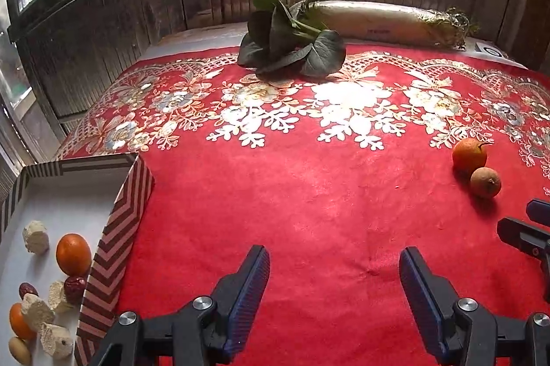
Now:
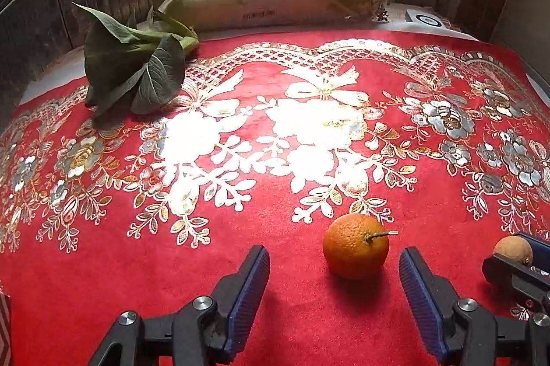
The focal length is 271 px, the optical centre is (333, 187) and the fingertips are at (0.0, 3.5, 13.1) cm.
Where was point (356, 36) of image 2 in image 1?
[446, 58]
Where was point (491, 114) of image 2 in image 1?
[535, 116]
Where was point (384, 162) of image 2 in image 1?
[474, 129]
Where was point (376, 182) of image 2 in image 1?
[472, 137]
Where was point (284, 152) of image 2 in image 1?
[419, 114]
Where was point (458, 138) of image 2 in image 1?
[515, 125]
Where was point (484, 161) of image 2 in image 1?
[531, 140]
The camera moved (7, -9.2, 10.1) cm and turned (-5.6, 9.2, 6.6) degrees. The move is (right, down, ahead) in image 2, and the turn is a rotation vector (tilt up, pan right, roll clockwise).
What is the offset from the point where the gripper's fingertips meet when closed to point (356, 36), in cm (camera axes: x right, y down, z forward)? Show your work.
In image 1: (446, 58)
Lens distortion: too large to triangulate
Depth by eye ≈ 27.9 cm
Right of the camera ≈ 2.7 cm
Down from the camera ≈ -17.6 cm
Offset = (right, down, depth) - fingertips = (2.7, -17.6, 27.9) - (0.0, 3.5, 13.1) = (2.7, -21.1, 14.8) cm
Would the fingertips close on that exact spot? no
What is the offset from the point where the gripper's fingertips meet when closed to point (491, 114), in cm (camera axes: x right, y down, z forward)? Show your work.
In image 1: (535, 116)
Lens distortion: too large to triangulate
Depth by eye ≈ 23.4 cm
Right of the camera ≈ 16.0 cm
Down from the camera ≈ -7.5 cm
Offset = (right, down, depth) - fingertips = (16.0, -7.5, 23.4) - (0.0, 3.5, 13.1) = (16.0, -11.0, 10.3) cm
Would the fingertips close on that exact spot? no
